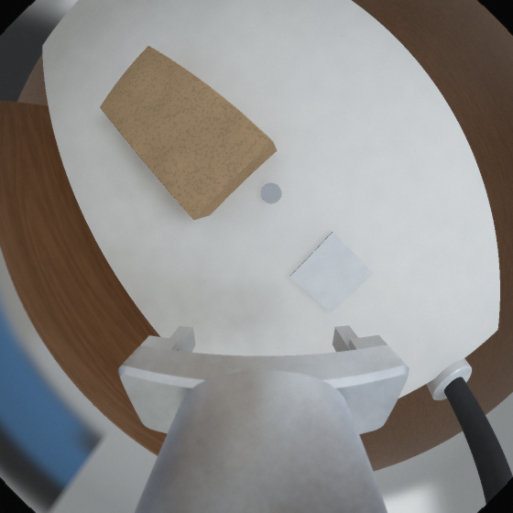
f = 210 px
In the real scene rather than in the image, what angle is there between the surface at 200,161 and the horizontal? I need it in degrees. 0 degrees
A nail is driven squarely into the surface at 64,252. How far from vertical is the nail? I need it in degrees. 90 degrees
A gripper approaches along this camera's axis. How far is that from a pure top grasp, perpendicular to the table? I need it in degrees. 20 degrees
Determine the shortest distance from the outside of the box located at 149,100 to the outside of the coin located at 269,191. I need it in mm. 17 millimeters
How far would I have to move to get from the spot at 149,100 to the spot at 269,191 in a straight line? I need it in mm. 160 millimeters
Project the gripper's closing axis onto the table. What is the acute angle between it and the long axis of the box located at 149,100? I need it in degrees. 48 degrees
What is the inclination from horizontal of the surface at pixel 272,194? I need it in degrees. 0 degrees
